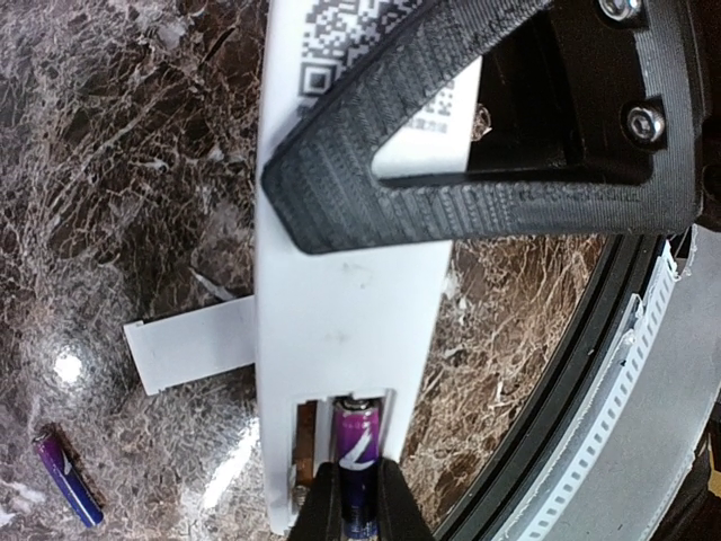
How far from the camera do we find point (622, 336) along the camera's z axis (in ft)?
0.74

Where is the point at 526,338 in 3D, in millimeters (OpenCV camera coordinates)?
(94, 36, 190)

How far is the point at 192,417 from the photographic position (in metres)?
0.13

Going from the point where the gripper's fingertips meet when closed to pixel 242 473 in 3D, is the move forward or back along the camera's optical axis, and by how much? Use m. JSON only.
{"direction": "forward", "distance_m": 0.047}

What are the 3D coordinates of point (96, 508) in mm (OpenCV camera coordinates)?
(-101, 94, 110)

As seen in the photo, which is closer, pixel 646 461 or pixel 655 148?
pixel 655 148

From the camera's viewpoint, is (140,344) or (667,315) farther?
(667,315)

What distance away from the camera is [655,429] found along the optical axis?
28.5 centimetres

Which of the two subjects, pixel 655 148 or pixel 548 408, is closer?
pixel 655 148

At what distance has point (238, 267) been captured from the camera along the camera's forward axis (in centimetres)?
13.2

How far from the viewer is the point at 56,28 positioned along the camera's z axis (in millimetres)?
95

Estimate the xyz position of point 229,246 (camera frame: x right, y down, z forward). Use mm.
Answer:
(-43, -9, 131)

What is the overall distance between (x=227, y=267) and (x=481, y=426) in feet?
0.49

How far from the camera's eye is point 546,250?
19.0 cm

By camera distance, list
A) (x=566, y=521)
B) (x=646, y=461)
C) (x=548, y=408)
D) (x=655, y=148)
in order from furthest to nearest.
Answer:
(x=646, y=461) → (x=566, y=521) → (x=548, y=408) → (x=655, y=148)

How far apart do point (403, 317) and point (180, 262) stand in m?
0.09

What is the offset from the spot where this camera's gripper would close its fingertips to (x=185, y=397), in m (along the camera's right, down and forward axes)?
(-0.063, -0.008, 0.036)

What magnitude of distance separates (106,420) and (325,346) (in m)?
0.11

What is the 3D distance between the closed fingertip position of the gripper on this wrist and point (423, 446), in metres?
0.09

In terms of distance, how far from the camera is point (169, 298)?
0.12 metres

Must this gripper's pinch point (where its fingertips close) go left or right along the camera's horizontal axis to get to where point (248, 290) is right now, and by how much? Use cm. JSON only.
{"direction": "left", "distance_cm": 3.9}

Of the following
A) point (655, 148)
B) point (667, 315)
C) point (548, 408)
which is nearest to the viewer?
point (655, 148)

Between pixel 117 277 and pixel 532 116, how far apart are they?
0.437ft

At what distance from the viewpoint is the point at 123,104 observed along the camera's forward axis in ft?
0.36

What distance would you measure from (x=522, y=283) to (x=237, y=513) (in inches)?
6.84

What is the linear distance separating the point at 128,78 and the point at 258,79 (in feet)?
0.16

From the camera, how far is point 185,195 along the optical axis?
123 millimetres
